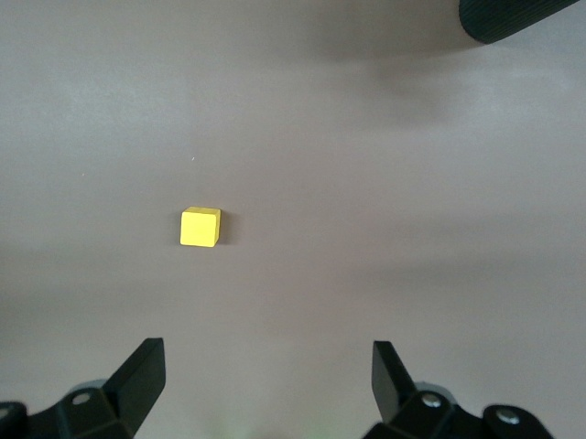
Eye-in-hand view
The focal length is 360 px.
What's the fingertip-to-target distance if the target is the untouched yellow block? I need it in cm.

38.1

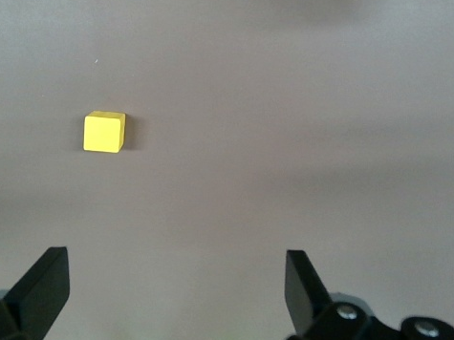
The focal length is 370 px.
What's the fingertip-to-target distance if the target is the untouched yellow block? I need it in cm.

38.4

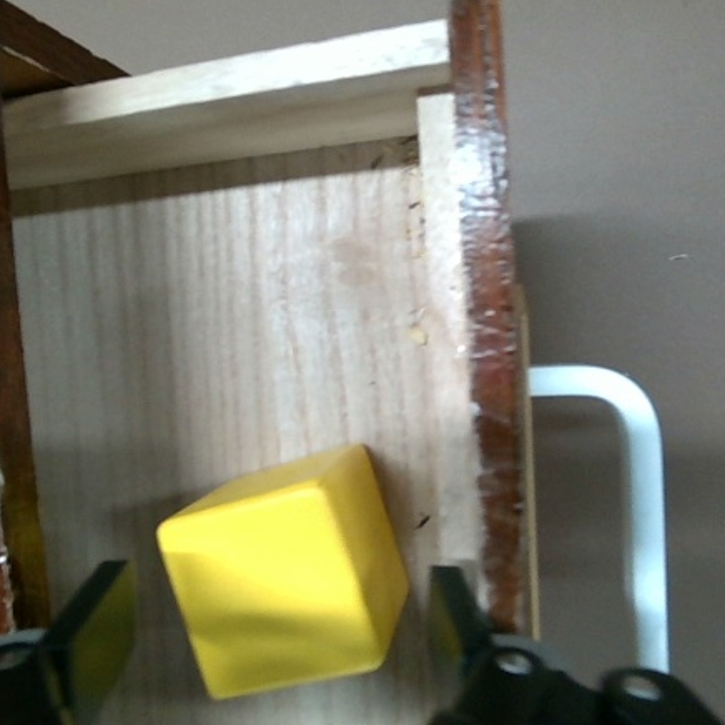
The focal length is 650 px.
What's the fingertip-to-target distance if the target is the untouched yellow block? I need it in cm.

1.5

